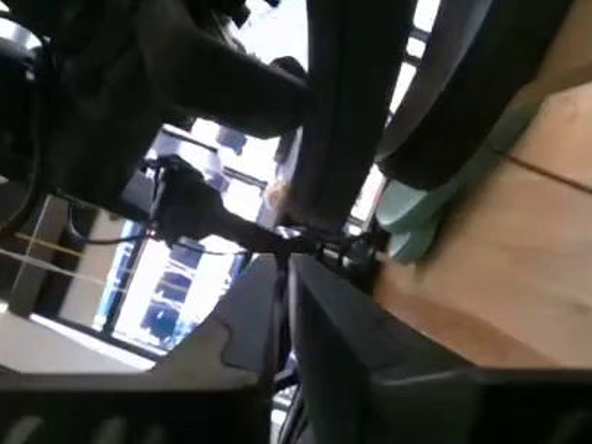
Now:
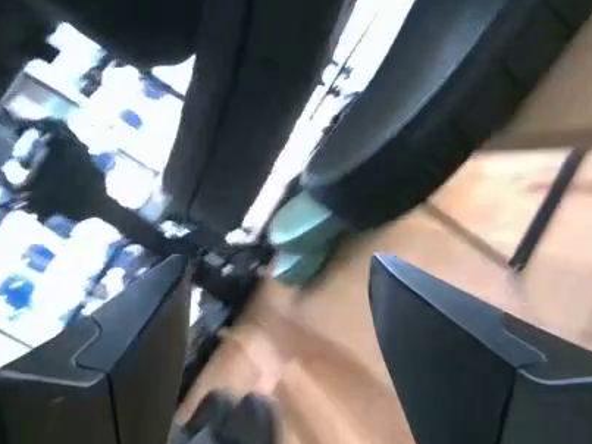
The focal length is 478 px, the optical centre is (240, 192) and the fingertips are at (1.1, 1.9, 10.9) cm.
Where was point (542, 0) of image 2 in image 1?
out of view
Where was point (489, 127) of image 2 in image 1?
[525, 77]
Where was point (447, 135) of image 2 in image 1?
[486, 91]
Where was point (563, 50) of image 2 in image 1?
out of view
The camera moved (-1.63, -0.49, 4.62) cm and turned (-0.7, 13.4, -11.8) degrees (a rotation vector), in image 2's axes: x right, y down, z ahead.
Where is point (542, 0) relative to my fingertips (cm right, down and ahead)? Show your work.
Same point in image 1: out of view, so can't triangulate
Estimated depth ≈ 16.2 cm
Right of the camera ≈ 10.4 cm
Down from the camera ≈ -6.6 cm
From the fingertips = (right, down, depth) - fingertips = (10.4, -6.6, 16.2) - (1.1, 1.9, 10.9) = (9.3, -8.5, 5.3) cm
Between the fingers? no
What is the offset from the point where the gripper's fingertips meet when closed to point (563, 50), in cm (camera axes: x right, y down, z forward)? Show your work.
Same point in image 1: out of view, so can't triangulate
Estimated depth ≈ 16.9 cm
Right of the camera ≈ 11.6 cm
Down from the camera ≈ -5.1 cm
From the fingertips = (right, down, depth) - fingertips = (11.6, -5.1, 16.9) - (1.1, 1.9, 10.9) = (10.5, -7.0, 6.0) cm
Between the fingers? no
